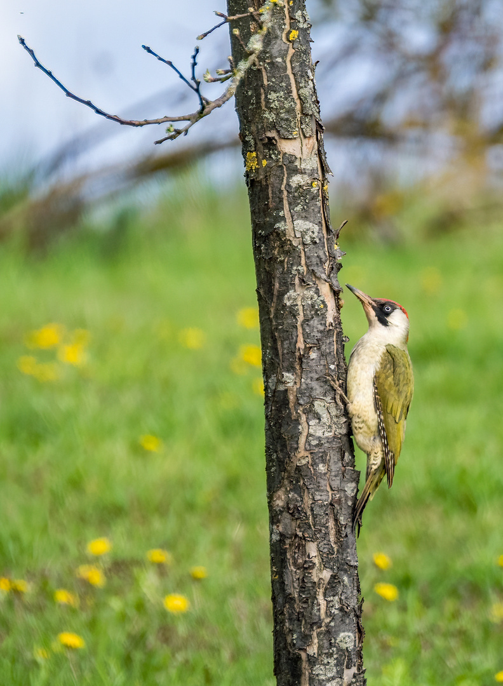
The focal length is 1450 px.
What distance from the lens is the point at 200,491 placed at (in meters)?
8.83

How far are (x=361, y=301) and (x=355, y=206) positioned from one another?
47.6ft

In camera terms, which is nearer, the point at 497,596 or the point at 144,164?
the point at 497,596

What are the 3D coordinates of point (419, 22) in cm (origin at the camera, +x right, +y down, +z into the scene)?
(185, -353, 1603)

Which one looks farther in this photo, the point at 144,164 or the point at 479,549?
the point at 144,164

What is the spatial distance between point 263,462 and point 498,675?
3861 mm

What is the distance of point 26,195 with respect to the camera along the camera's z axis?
18.3 m

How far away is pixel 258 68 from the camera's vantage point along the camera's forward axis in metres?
4.24

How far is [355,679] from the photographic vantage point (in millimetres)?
4570

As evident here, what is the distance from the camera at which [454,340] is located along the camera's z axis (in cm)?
1323

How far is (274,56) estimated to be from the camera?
4227mm

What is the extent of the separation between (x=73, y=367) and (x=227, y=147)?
17.8 feet

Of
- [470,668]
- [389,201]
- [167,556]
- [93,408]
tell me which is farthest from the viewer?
[389,201]

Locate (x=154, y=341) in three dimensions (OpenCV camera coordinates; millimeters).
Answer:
(-905, -15, 13500)

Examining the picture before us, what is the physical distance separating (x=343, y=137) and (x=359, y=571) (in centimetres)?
1049

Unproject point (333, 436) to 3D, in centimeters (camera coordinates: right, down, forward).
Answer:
(25, 29, 450)

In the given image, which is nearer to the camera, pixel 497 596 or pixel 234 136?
pixel 497 596

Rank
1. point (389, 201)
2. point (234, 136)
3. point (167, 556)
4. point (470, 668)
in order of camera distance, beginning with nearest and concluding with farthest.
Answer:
1. point (470, 668)
2. point (167, 556)
3. point (234, 136)
4. point (389, 201)

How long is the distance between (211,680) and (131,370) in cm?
627

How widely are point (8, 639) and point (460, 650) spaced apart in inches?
76.6

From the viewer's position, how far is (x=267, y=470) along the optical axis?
15.0 ft

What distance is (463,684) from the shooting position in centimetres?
582

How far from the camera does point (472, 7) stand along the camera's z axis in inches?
620
